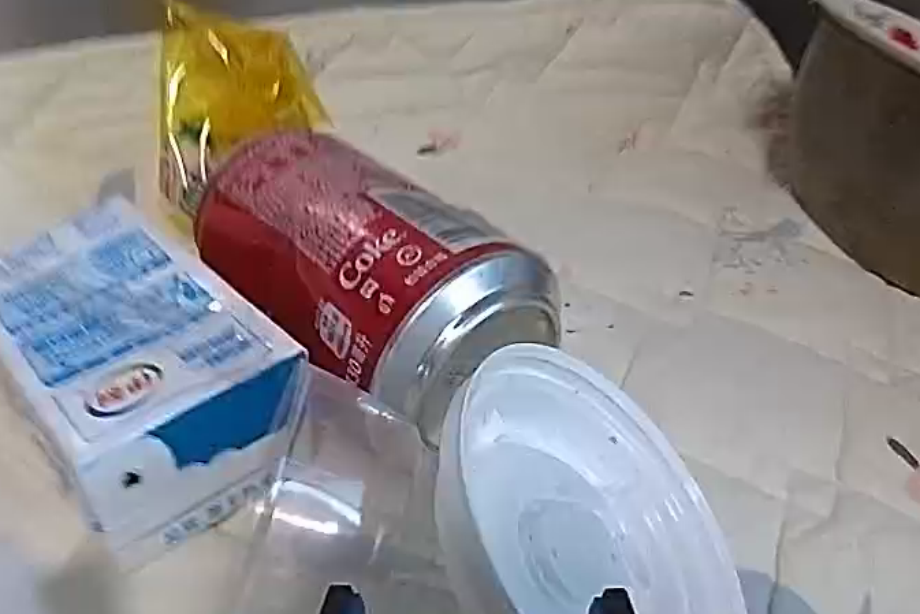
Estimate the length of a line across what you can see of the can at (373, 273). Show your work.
True size ≈ 5.3 cm
Edges: (313, 361), (428, 193)
Size in pixels = √((428 - 313)² + (361 - 193)²) = 204 px
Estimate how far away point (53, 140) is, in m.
0.34
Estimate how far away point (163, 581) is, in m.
0.20
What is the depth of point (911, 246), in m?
0.32
